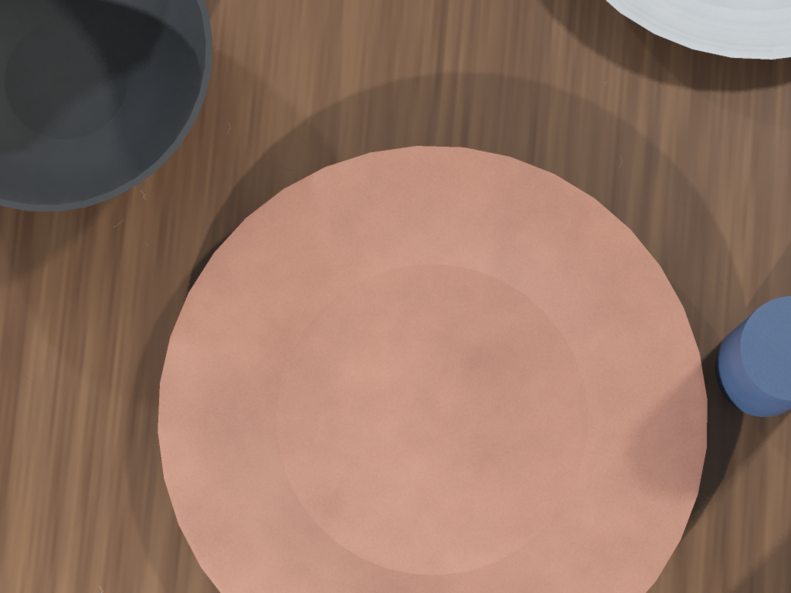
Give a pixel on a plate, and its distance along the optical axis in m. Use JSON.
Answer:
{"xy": [432, 388], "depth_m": 1.018}

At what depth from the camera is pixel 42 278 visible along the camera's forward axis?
103.0cm

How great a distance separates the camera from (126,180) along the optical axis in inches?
39.35

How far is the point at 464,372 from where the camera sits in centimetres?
101.9

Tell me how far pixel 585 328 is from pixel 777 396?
0.11m

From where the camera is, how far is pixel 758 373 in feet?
3.10

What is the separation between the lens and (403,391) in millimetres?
1018

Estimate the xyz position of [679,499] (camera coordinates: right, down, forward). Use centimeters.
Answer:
(12.5, 9.0, 99.7)

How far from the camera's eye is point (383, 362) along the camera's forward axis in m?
1.02

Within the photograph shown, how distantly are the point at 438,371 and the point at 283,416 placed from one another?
2.86 inches

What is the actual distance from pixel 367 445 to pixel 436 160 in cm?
13.2

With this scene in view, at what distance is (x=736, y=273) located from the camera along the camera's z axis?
1.03 meters

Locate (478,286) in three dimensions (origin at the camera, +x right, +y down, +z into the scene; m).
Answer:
(0.038, -0.005, 1.025)

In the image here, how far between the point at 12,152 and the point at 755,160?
1.116 ft

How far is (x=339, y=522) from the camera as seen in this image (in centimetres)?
101.0
